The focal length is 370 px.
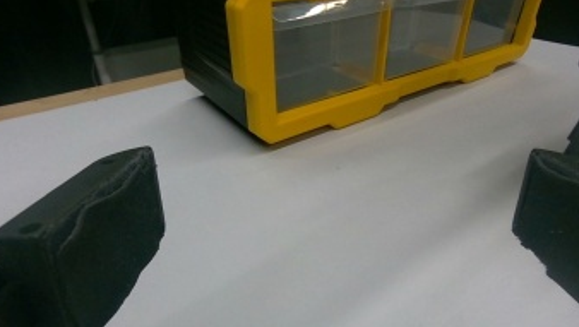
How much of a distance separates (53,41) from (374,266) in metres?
1.16

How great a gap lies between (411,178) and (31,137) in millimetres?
316

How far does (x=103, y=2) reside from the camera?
3.677ft

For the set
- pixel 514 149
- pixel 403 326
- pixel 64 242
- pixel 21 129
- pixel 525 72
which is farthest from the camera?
pixel 525 72

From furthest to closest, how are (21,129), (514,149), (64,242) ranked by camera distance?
(21,129)
(514,149)
(64,242)

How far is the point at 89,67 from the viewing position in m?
1.14

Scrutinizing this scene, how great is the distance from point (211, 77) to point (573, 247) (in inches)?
11.33

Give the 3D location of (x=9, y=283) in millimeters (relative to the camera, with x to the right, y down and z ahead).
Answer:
(-44, 19, 61)

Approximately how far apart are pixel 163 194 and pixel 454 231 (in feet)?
0.62

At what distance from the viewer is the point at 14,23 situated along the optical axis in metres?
0.98

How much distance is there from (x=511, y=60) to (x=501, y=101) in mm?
114

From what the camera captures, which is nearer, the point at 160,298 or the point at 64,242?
the point at 64,242

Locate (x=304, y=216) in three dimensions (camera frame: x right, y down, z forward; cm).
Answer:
(0.9, 3.3, 23.2)

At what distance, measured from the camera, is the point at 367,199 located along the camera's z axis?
244 mm

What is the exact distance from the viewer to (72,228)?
65 millimetres

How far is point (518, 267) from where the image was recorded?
0.19 meters

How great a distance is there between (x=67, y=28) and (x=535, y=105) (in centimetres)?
114.7

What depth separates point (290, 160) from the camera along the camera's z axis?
28.7 cm

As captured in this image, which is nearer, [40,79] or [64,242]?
[64,242]

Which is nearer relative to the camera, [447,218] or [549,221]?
[549,221]

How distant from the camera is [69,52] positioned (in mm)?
1088

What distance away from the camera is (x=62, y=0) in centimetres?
103.3

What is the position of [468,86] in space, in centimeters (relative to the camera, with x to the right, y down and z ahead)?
(20.0, -8.6, 40.6)
